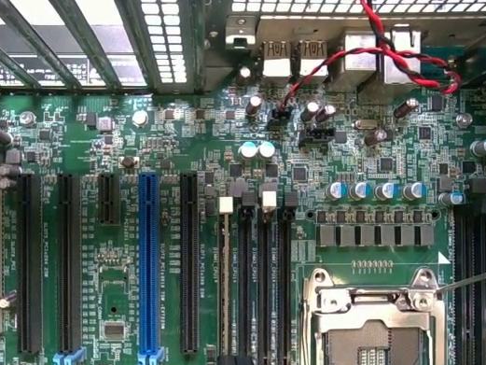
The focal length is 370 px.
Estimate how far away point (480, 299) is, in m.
0.191
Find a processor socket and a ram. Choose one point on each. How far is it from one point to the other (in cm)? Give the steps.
Processor socket: pixel (374, 351), depth ~ 19.0 cm
Ram: pixel (226, 279), depth ~ 18.7 cm
Gap in the image plane ~ 8.6 cm
Depth gap = 19.0 - 18.7 = 0.3 cm
Distance = sqrt(gap in the image plane**2 + depth gap**2) = sqrt(8.6**2 + 0.3**2) = 8.6 cm
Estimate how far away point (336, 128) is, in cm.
19.3
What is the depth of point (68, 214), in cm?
18.8
